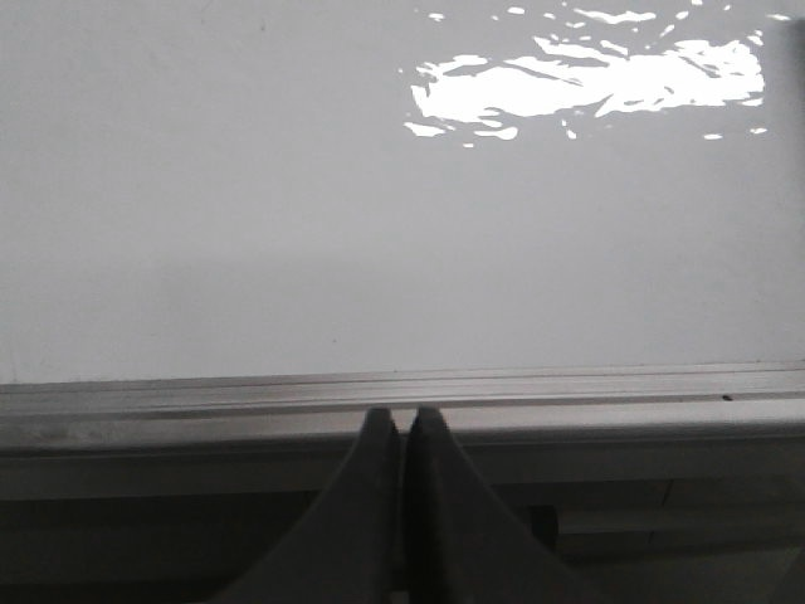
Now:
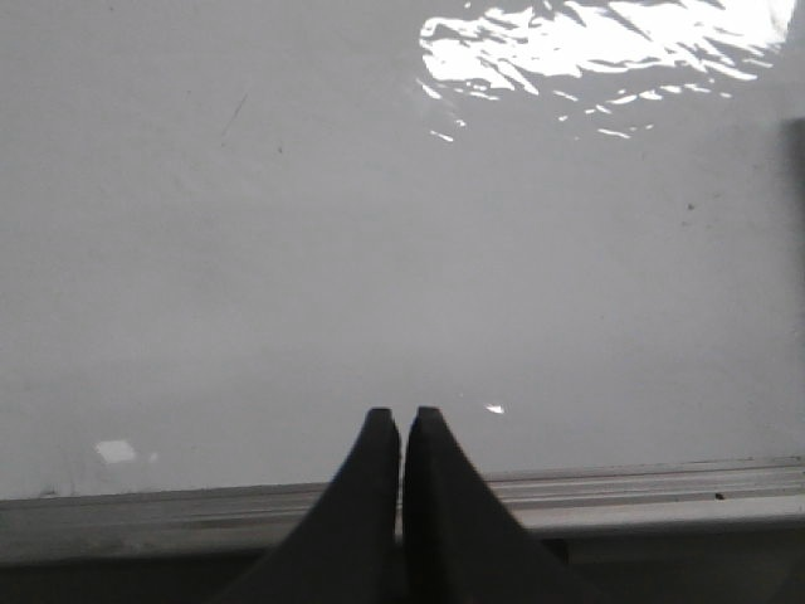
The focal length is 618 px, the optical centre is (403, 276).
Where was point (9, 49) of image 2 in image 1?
out of view
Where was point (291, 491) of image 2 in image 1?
[259, 384]
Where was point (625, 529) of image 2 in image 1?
[625, 429]
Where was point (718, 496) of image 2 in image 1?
[726, 397]
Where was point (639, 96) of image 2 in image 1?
out of view
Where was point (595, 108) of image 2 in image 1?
[596, 1]
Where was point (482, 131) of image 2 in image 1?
[479, 18]
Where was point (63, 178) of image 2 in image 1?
[33, 49]
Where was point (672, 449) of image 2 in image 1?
[675, 349]
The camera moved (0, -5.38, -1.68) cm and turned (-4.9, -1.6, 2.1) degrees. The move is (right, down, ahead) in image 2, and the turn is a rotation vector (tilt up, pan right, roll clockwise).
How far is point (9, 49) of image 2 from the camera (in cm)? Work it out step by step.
In image 1: out of view, so can't triangulate
Depth by eye ≈ 22.5 cm
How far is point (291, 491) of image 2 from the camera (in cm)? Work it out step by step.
In image 1: (259, 384)
Lens distortion: small
With the camera's turn undone = (259, 384) rotated by (4.9, 1.6, -2.1) degrees = (282, 335)
Disparity in y = 335 - 491 = -156 px
Pixels from centre = 335 - 276 = 59 px
Depth = (focal length * move down - pixels from centre * move ahead) / disparity = (618 * (-5.38) - 59 * (-1.68)) / (-156) = (-3324.84 - (-99.12)) / (-156) = -3225.72 / (-156) = 20.7 cm
